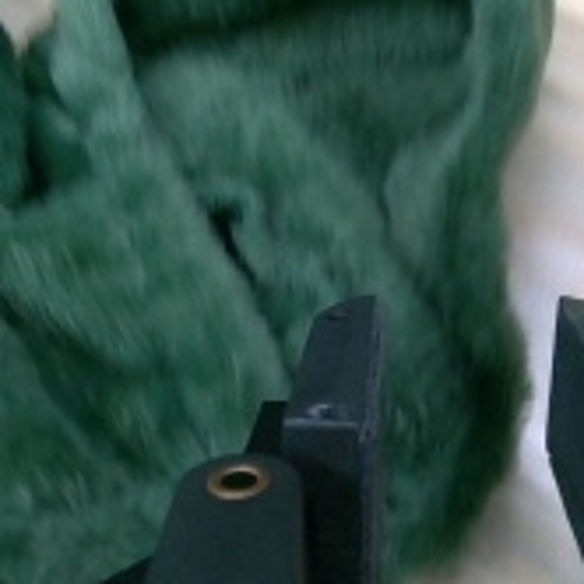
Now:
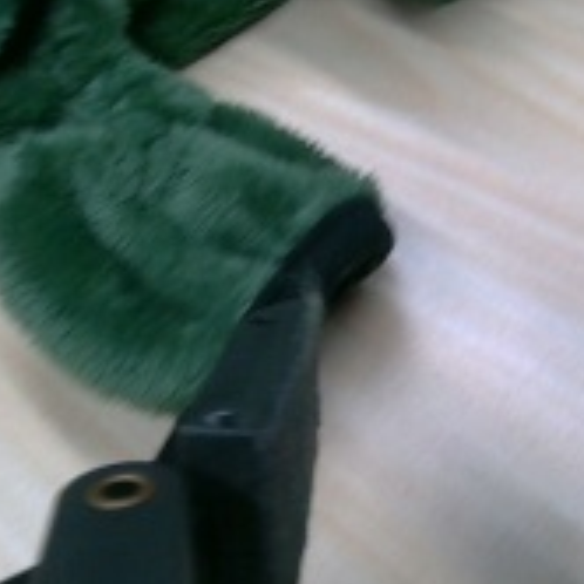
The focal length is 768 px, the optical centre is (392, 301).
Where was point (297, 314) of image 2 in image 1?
on the gripper
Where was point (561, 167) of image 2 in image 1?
out of view
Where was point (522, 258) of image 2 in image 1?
out of view
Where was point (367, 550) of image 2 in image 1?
out of view
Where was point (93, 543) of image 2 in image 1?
on the gripper
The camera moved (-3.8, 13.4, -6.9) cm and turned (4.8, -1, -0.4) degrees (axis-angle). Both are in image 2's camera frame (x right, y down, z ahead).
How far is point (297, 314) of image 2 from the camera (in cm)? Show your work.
Same point in image 1: it moves with the camera, so can't triangulate
Depth ≈ 9.5 cm
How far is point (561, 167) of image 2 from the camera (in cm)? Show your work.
Same point in image 1: out of view, so can't triangulate
Depth ≈ 17.1 cm
